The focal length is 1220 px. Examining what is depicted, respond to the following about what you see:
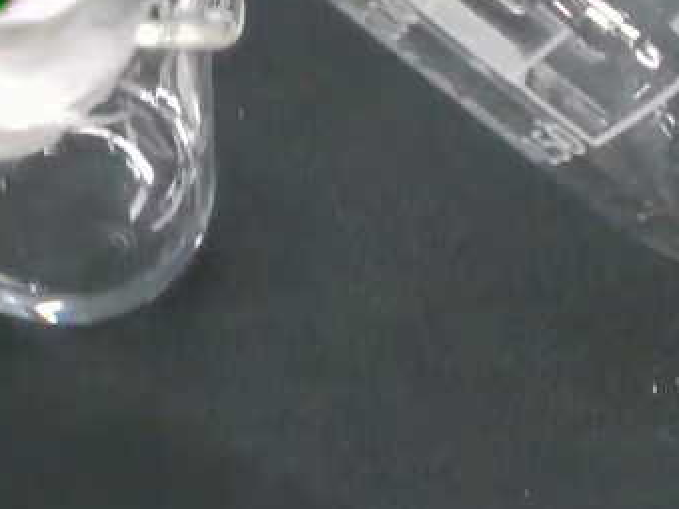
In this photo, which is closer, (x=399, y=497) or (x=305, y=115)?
(x=399, y=497)

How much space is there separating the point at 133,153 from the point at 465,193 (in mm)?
77

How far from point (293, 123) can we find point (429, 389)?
73 millimetres

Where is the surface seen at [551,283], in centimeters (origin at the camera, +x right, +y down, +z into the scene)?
(4.8, 0.7, 27.7)

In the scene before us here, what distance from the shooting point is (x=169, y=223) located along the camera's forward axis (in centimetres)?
26.7

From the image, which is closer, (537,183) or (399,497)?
(399,497)

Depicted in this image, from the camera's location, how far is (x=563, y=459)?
0.847ft

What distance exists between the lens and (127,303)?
26.2 centimetres

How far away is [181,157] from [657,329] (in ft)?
0.372

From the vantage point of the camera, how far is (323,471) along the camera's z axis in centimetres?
25.1

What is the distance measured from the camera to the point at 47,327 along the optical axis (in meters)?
0.258

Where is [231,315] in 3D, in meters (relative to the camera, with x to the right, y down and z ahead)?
(-0.024, 0.013, 0.265)

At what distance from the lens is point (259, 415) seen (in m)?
0.255

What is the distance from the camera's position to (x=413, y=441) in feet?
0.840

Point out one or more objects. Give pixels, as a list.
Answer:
- held beaker (655, 23)
- standing beaker (73, 221)

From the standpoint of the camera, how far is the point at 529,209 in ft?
0.938

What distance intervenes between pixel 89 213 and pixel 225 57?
2.22 inches
